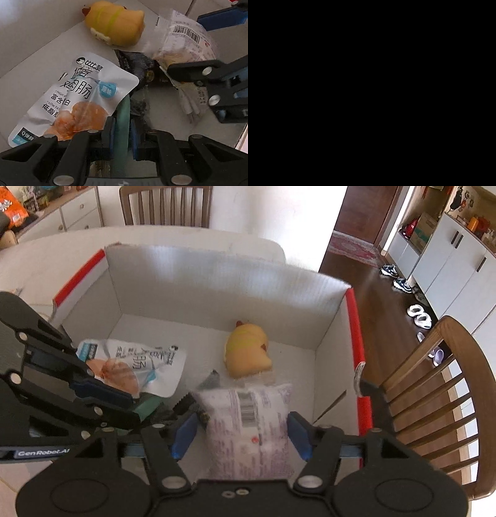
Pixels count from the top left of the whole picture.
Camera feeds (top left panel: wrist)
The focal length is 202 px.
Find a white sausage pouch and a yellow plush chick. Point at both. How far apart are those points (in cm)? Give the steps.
White sausage pouch: at (82, 98), depth ≈ 16.0 cm
Yellow plush chick: at (114, 22), depth ≈ 22.0 cm
Gap in the image plane ≈ 8.1 cm
Depth gap = 22.0 − 16.0 = 6.0 cm
Distance = √(gap in the image plane² + depth gap²) = √(8.1² + 6.0²) = 10.1 cm
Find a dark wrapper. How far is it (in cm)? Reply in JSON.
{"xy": [138, 66], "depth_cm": 20.6}
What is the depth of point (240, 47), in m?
0.21
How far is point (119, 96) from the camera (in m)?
0.17
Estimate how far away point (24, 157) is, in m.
0.08
